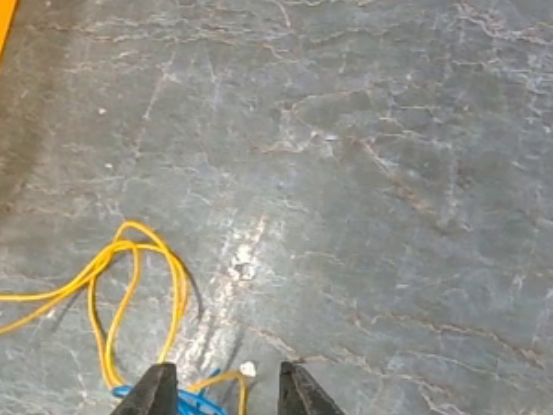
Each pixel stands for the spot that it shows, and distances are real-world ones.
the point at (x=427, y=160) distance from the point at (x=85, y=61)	16.4 centimetres
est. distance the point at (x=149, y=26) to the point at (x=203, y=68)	3.4 centimetres
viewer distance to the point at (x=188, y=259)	31.0 centimetres
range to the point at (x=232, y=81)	31.8 centimetres
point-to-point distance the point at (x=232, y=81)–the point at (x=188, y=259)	7.9 centimetres
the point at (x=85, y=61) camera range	33.9 centimetres
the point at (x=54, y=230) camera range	33.0 centimetres
